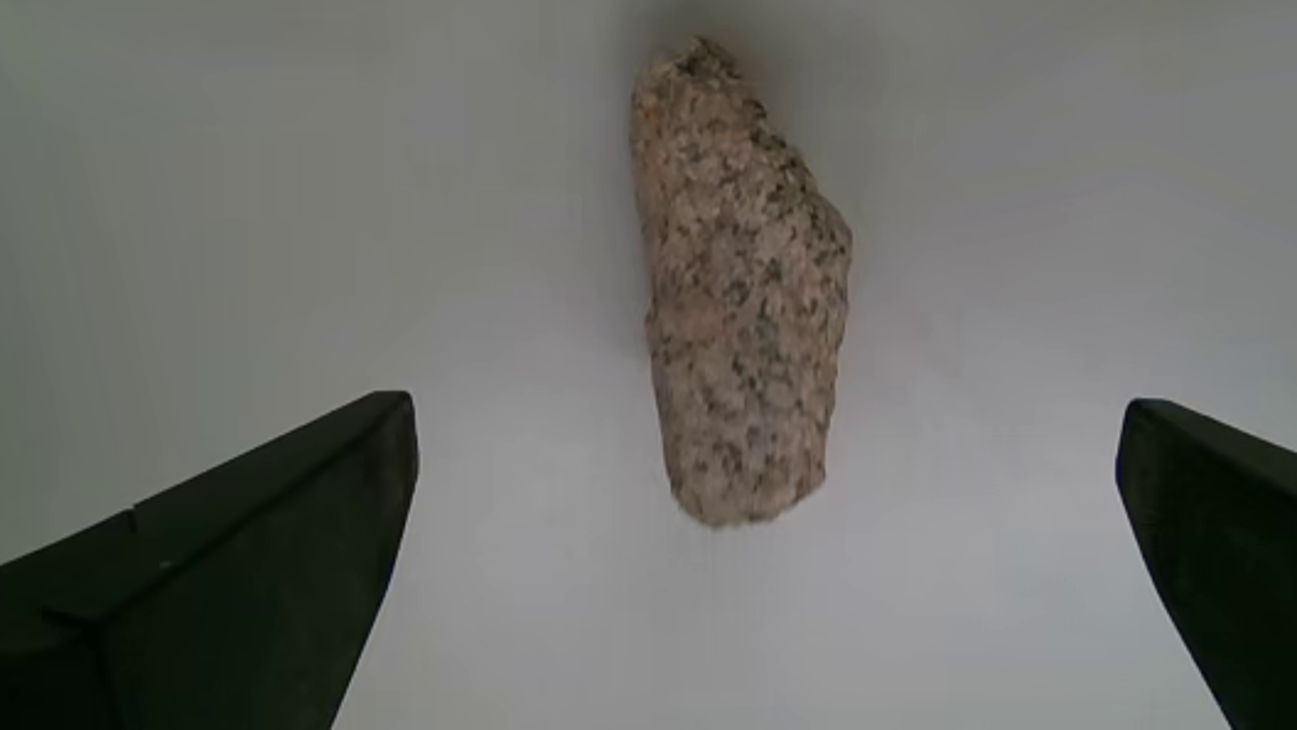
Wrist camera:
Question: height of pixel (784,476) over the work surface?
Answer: It's 4.0 centimetres up.

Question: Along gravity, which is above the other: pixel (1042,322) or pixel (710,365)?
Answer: It's pixel (710,365).

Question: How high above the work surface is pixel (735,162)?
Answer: It's 2.8 centimetres up.

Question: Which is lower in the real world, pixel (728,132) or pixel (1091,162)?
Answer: It's pixel (1091,162).

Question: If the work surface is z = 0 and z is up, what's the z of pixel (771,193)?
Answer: Its height is 3.3 centimetres.

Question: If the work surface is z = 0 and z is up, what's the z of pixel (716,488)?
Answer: Its height is 3.5 centimetres.

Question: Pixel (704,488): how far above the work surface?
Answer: Its height is 3.4 centimetres.

